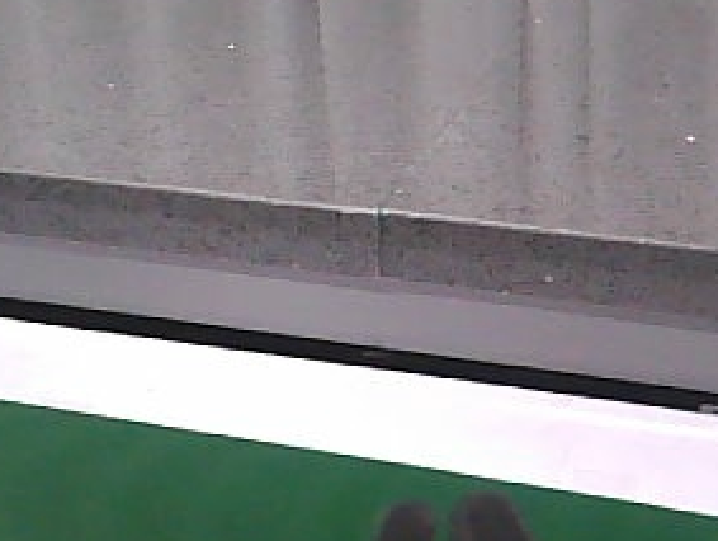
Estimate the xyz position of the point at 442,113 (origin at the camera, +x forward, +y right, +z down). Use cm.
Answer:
(79.9, 5.4, -10.1)

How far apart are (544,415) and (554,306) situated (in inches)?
2.25

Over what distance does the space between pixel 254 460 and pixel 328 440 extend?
0.145 metres

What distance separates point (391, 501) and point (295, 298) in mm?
248

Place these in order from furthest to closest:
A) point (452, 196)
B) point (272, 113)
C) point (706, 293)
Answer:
point (272, 113) > point (452, 196) > point (706, 293)

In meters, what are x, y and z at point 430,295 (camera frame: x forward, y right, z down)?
(0.668, 0.038, 0.014)

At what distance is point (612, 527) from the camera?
0.443m

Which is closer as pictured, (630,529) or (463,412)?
(630,529)

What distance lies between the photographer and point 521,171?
0.706m

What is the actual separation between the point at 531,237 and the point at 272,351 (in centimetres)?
17.2

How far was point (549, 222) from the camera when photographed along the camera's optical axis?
641mm

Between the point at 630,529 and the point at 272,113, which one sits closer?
the point at 630,529

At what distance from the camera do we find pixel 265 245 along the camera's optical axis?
0.676 meters

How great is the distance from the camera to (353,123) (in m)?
0.782

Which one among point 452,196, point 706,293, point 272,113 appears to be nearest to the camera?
point 706,293

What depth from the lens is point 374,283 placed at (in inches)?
26.52

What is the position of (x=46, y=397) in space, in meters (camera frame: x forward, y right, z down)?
(0.664, -0.161, 0.066)

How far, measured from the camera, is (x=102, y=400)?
2.169 feet

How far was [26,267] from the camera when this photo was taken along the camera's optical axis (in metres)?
0.734

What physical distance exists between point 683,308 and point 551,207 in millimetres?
88

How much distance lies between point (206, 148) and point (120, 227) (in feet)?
0.244

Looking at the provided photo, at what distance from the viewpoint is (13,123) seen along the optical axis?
0.776 metres

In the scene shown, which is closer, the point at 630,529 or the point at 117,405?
the point at 630,529
